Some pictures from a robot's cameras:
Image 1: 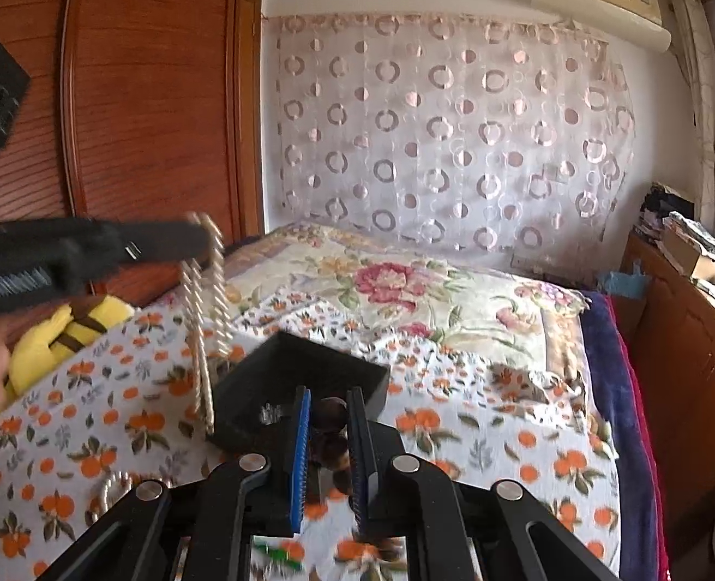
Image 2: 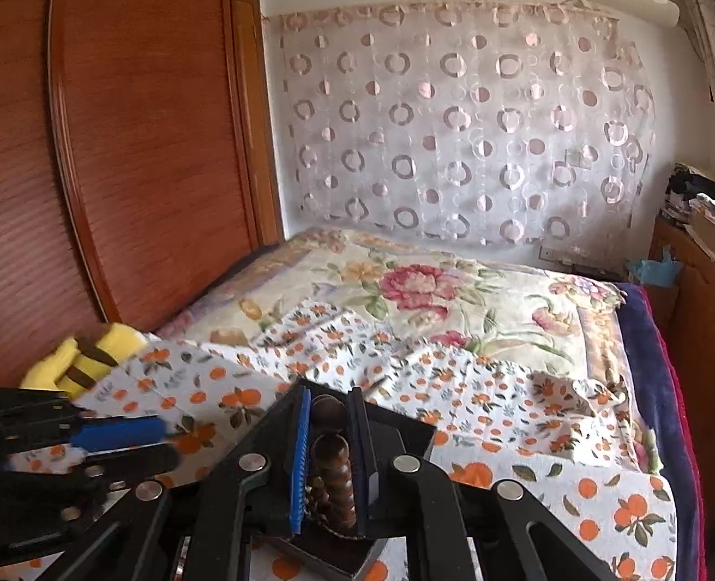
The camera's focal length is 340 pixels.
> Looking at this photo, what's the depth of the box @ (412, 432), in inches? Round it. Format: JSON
{"answer_in": 9}
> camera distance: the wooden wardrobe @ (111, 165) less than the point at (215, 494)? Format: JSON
{"answer": false}
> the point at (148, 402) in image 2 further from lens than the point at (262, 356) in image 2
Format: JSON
{"answer": false}
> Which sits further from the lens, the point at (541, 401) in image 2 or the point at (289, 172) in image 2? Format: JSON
{"answer": "point at (289, 172) in image 2"}
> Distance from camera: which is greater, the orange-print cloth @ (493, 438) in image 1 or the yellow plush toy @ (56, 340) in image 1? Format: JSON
{"answer": "yellow plush toy"}
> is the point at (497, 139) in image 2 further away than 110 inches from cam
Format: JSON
{"answer": false}
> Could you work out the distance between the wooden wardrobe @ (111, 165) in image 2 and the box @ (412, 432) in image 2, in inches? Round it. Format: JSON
{"answer_in": 38}
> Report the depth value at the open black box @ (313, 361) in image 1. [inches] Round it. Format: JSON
{"answer_in": 13}
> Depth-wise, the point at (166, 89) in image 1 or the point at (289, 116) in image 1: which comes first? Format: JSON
{"answer": "point at (166, 89) in image 1"}
